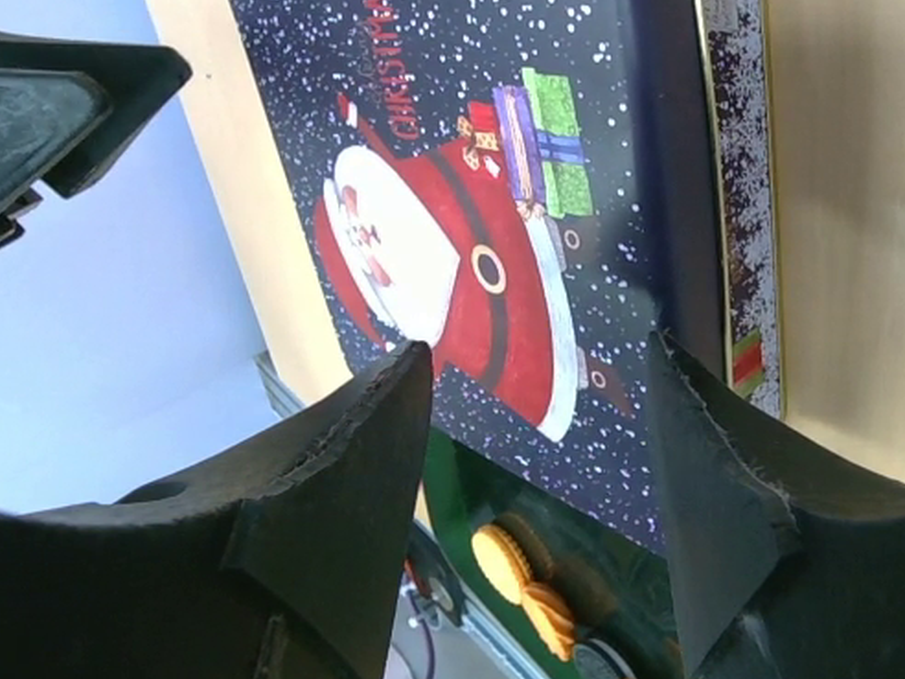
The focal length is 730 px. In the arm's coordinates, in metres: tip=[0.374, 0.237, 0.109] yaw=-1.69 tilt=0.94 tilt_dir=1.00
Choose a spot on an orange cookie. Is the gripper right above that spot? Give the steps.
Orange cookie: at (504, 565)
Spot straight below the gripper: (622, 311)
Offset right in the picture ≈ -0.133 m
Offset up in the picture ≈ -0.255 m
Picture right, in the arm's axes = (cos(yaw), sin(yaw)) = (cos(-1.69), sin(-1.69)) = (-0.119, -0.993)
Picture up, in the arm's axes = (-sin(yaw), cos(yaw)) = (0.993, -0.119)
Move = offset right * picture right + offset up * picture up = -0.133 * (-0.119, -0.993) + (-0.255) * (0.993, -0.119) = (-0.237, 0.162) m
Target = tip + move = (0.374, 0.237) + (-0.237, 0.162) = (0.137, 0.399) m
Distance to move = sqrt((-0.237)^2 + 0.162^2) = 0.287 m
Lined up (within 0.02 m)? 0.287 >= 0.02, so no
